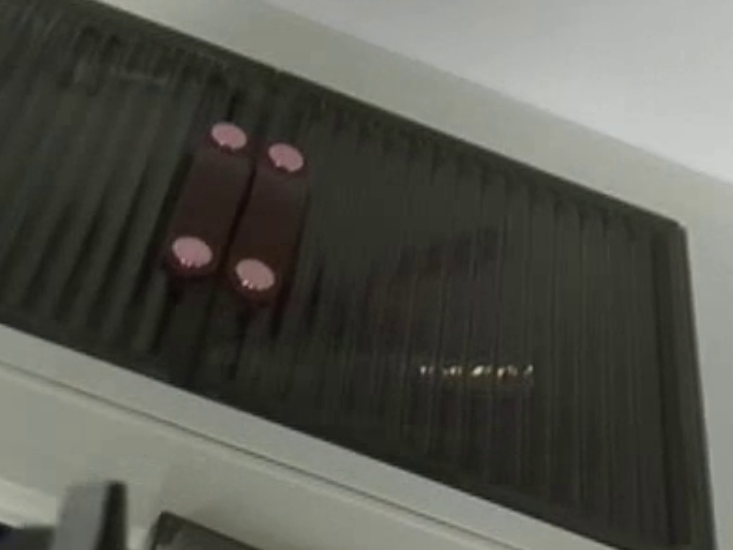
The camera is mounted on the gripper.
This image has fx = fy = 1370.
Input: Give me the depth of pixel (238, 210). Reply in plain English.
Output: The distance from the camera to pixel (238, 210) is 51.3 cm.
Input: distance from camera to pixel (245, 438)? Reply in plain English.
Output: By my estimate, pixel (245, 438) is 44.0 cm from the camera.
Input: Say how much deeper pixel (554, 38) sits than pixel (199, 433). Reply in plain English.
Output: How much farther pixel (554, 38) is than pixel (199, 433) from the camera: 20.3 cm.
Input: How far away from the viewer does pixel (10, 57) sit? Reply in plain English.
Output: Seen from the camera, pixel (10, 57) lies at a depth of 55.0 cm.
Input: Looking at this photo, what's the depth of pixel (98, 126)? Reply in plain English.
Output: The estimated depth of pixel (98, 126) from the camera is 53.4 cm.
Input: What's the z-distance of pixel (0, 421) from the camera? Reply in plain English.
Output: Pixel (0, 421) appears at a camera distance of 41.3 cm.
